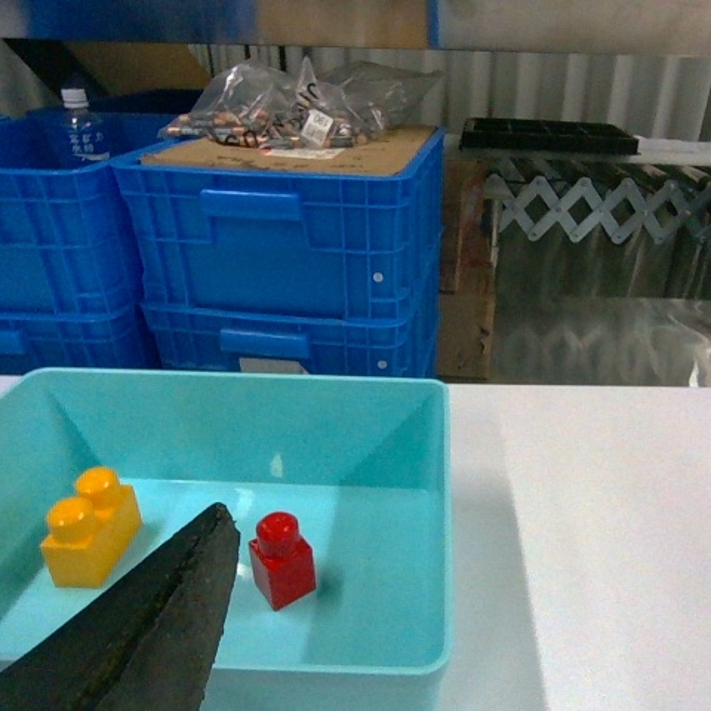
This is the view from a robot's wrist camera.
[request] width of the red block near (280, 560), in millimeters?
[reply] 39 mm
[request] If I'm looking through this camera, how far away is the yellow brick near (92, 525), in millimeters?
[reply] 380 mm
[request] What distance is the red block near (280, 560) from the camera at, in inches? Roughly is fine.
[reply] 14 in
